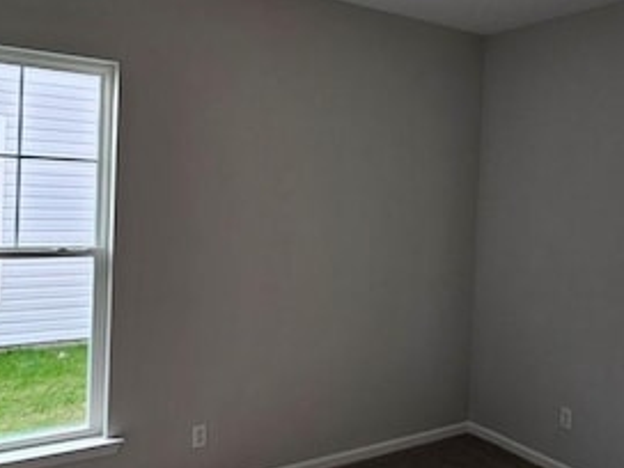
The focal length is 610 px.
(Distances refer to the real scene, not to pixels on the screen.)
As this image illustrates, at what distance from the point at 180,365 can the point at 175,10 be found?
1.73 meters

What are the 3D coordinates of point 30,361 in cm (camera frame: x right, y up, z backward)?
(-124, -55, -281)

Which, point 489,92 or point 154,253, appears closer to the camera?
point 154,253

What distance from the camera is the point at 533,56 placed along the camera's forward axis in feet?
11.9

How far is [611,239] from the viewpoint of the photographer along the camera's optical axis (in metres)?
3.24

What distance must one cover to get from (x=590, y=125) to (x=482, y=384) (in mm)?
1789

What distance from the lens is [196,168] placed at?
9.88 ft

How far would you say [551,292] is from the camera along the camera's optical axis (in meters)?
3.56

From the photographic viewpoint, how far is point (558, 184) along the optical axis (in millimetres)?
3499

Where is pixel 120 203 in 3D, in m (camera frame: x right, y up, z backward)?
(-0.88, 0.15, -2.84)

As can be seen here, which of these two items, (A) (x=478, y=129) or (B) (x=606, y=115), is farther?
(A) (x=478, y=129)

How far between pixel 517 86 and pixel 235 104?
182 cm

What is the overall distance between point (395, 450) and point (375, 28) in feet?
8.37

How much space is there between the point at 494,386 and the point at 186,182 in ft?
7.74

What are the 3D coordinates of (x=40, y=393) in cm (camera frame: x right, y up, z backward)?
(-121, -70, -284)

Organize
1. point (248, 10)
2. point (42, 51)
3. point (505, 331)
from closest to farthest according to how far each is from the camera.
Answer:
point (42, 51)
point (248, 10)
point (505, 331)

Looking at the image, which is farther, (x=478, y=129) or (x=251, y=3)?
(x=478, y=129)

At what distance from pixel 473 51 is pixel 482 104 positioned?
353mm

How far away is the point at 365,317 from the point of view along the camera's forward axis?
3.66m

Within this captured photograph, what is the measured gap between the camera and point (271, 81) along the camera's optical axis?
3194 mm

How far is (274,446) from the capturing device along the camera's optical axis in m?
3.40

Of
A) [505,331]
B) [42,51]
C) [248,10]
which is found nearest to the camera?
[42,51]

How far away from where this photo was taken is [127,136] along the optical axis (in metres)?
2.82
